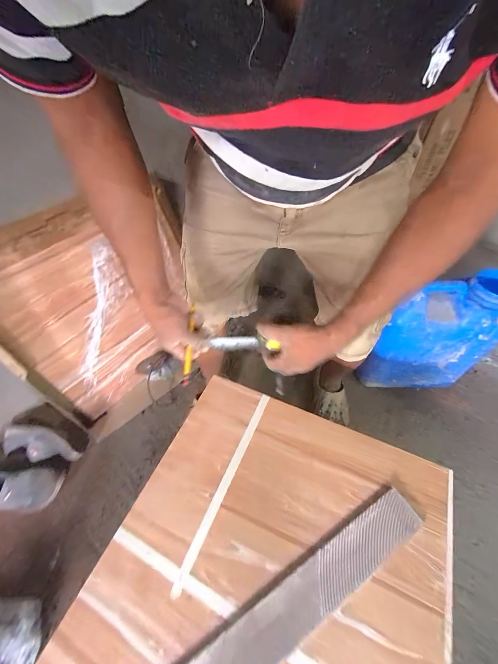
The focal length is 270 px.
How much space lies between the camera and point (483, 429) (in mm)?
958

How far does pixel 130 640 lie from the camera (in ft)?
1.392

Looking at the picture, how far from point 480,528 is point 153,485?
0.959 meters

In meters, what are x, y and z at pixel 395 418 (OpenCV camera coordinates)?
(0.544, 0.320, 1.003)

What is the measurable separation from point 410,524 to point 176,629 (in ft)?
1.392

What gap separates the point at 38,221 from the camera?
727mm

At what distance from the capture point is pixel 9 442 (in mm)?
936

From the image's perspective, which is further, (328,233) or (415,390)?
(415,390)

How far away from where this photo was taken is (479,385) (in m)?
1.059

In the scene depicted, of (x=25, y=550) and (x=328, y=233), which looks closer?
(x=328, y=233)

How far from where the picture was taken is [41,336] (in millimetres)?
828

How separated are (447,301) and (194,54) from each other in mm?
831

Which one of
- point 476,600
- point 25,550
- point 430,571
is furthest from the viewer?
point 25,550

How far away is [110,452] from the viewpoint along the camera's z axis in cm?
94.3

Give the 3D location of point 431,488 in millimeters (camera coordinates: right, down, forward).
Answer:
(350, 301, 518)

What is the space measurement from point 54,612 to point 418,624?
2.863 feet

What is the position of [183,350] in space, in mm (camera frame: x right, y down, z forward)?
(-120, 35, 498)

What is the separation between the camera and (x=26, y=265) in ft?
2.501

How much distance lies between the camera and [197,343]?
0.467 m

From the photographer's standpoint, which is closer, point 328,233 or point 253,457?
point 328,233

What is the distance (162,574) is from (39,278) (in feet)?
2.653

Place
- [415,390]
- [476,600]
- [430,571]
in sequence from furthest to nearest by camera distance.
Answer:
1. [415,390]
2. [476,600]
3. [430,571]

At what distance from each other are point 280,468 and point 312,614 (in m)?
0.212
